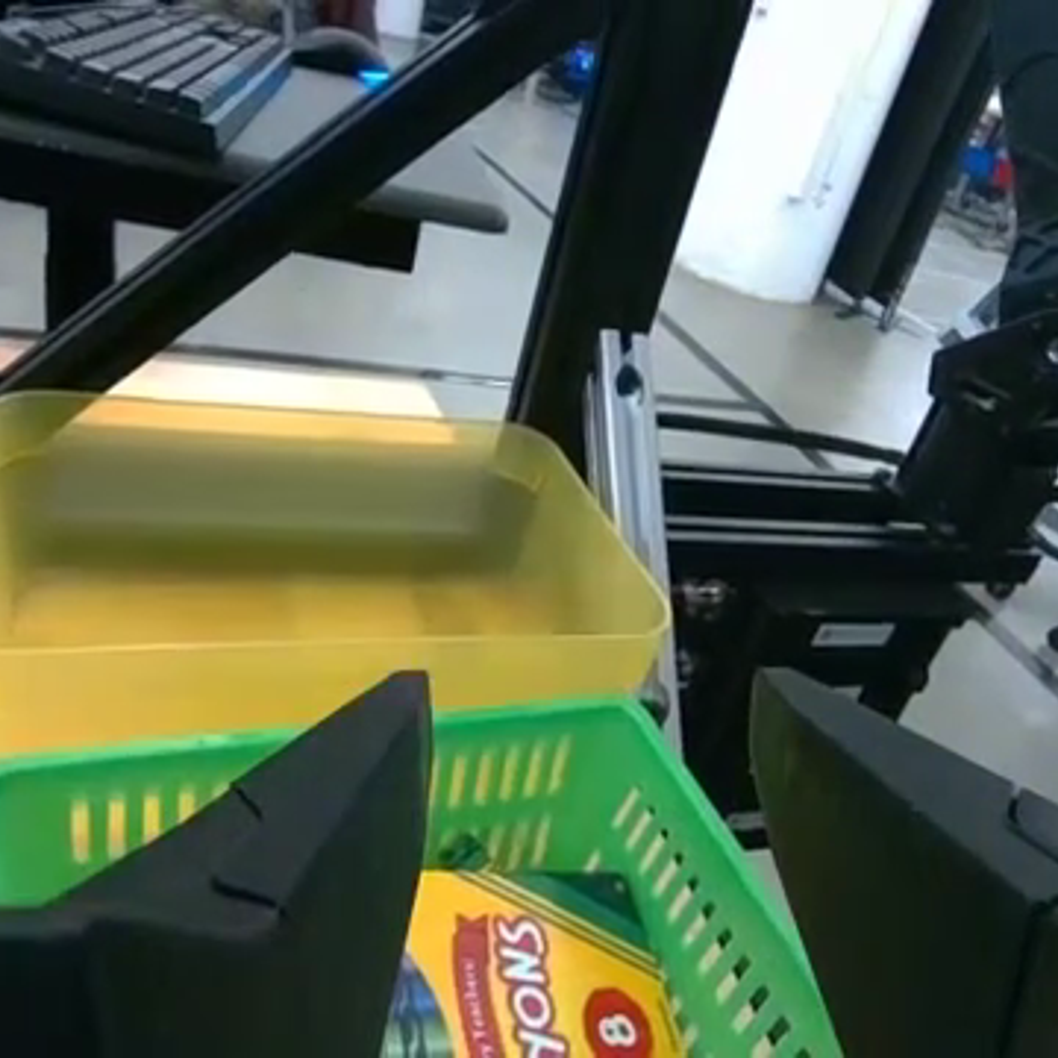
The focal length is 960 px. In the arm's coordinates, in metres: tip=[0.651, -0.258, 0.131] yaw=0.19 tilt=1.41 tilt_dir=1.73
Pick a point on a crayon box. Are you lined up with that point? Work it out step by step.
Crayon box: pixel (506, 956)
Where the gripper would land if lowered straight down: below the image
Error right in the image ~ 0.011 m
Error up in the image ~ 0.042 m
Image right, in the arm's axes = (cos(yaw), sin(yaw)) = (cos(0.19), sin(0.19)) = (0.982, 0.189)
Image up, in the arm's axes = (-sin(yaw), cos(yaw)) = (-0.189, 0.982)
Move = error right * image right + error up * image up = 0.011 * (0.982, 0.189) + 0.042 * (-0.189, 0.982) = (0.003, 0.043) m
Goal = tip + move = (0.651, -0.258) + (0.003, 0.043) = (0.654, -0.215) m
Distance to move = sqrt(0.003**2 + 0.043**2) = 0.043 m
Lined up (within 0.02 m)? 0.043 >= 0.02, so no
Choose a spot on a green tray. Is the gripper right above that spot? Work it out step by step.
Green tray: pixel (595, 824)
Where the gripper would land if lowered straight down: below the image
Error right in the image ~ 0.036 m
Error up in the image ~ 0.090 m
Image right, in the arm's axes = (cos(yaw), sin(yaw)) = (cos(0.19), sin(0.19)) = (0.982, 0.189)
Image up, in the arm's axes = (-sin(yaw), cos(yaw)) = (-0.189, 0.982)
Move = error right * image right + error up * image up = 0.036 * (0.982, 0.189) + 0.090 * (-0.189, 0.982) = (0.018, 0.095) m
Goal = tip + move = (0.651, -0.258) + (0.018, 0.095) = (0.669, -0.163) m
Distance to move = sqrt(0.018**2 + 0.095**2) = 0.097 m
Lined up (within 0.02 m)? 0.097 >= 0.02, so no
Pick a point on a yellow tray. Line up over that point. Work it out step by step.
Yellow tray: pixel (274, 574)
Where the gripper would land if lowered straight down: below the image
Error right in the image ~ -0.070 m
Error up in the image ~ 0.206 m
Image right, in the arm's axes = (cos(yaw), sin(yaw)) = (cos(0.19), sin(0.19)) = (0.982, 0.189)
Image up, in the arm's axes = (-sin(yaw), cos(yaw)) = (-0.189, 0.982)
Move = error right * image right + error up * image up = -0.070 * (0.982, 0.189) + 0.206 * (-0.189, 0.982) = (-0.108, 0.189) m
Goal = tip + move = (0.651, -0.258) + (-0.108, 0.189) = (0.543, -0.069) m
Distance to move = sqrt((-0.108)**2 + 0.189**2) = 0.218 m
Lined up before moving (within 0.02 m)? 0.218 >= 0.02, so no
